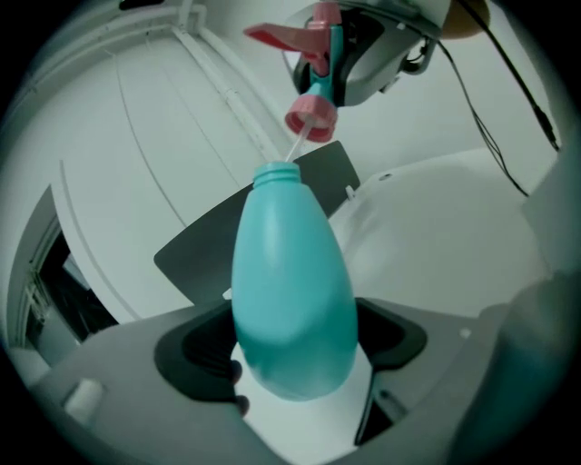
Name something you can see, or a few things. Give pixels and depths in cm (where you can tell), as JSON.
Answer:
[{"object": "spray bottle", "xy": [291, 291], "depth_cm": 6.6}, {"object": "thin white dip tube", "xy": [295, 146]}]

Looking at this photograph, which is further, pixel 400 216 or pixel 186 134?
pixel 186 134

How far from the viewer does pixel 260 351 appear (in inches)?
2.45

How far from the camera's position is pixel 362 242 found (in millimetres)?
291

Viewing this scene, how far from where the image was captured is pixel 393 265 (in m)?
0.19

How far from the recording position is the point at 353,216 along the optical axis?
0.42m

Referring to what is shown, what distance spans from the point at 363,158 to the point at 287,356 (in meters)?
0.91

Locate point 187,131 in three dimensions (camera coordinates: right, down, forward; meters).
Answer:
(-0.495, -0.477, 0.461)

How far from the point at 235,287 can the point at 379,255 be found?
249 millimetres

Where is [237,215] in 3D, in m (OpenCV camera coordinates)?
(-0.146, -0.044, 0.346)

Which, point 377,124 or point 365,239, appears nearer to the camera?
point 365,239

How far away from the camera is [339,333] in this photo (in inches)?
2.64

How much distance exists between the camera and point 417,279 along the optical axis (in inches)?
5.79

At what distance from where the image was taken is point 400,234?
233mm

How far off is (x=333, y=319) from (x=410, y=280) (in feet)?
0.56

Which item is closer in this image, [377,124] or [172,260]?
[172,260]

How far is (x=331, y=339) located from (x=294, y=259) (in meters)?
0.05

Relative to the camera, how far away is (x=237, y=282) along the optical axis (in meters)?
0.08
